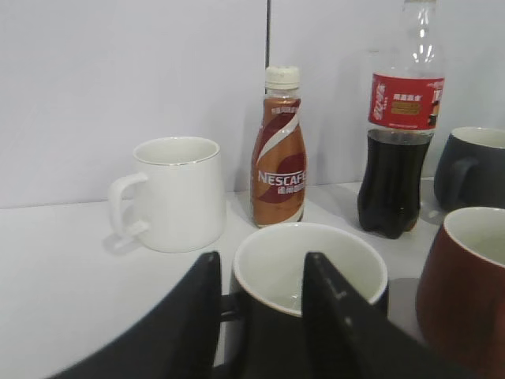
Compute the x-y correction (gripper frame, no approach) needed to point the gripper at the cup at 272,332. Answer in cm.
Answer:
It's 0.6cm to the right and 5.2cm down in the gripper's frame.
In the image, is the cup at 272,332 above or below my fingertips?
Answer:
In the image, the cup at 272,332 is below the fingertips.
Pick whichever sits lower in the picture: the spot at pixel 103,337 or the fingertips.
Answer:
The spot at pixel 103,337 is lower in the picture.
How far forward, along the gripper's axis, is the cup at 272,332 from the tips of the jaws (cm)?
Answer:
Close to 3.8cm.
